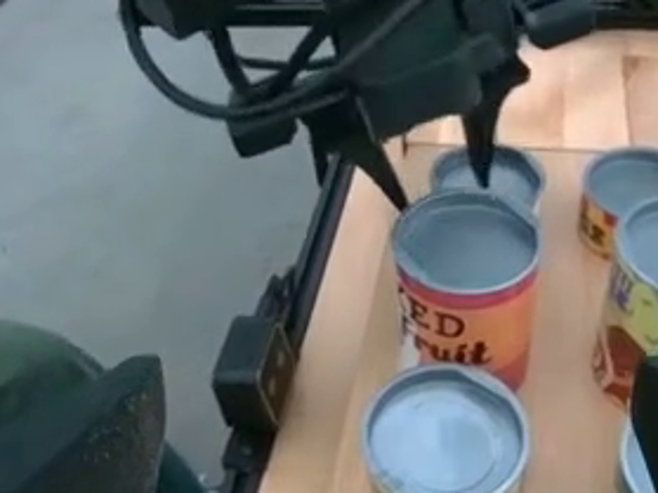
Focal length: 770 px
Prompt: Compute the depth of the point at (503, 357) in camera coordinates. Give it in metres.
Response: 0.337 metres

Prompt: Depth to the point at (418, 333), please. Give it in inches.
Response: 13.3 inches

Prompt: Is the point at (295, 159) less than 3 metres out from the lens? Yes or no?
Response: Yes

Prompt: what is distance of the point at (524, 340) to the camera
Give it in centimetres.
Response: 34.1 centimetres

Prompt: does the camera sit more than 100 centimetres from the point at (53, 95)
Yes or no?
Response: Yes

